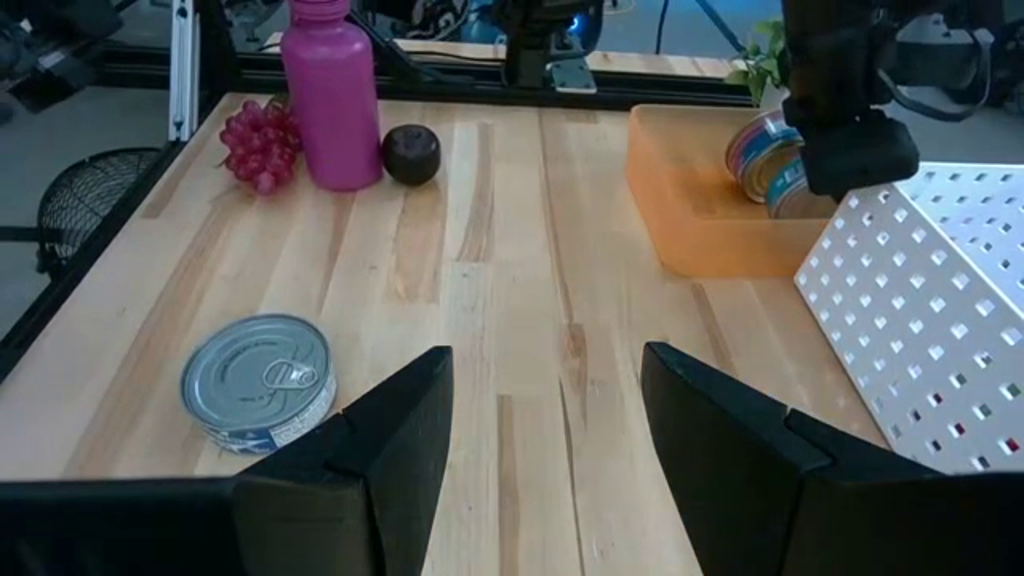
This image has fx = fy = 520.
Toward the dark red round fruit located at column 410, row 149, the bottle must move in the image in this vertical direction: down.
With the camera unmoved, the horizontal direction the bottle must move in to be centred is right.
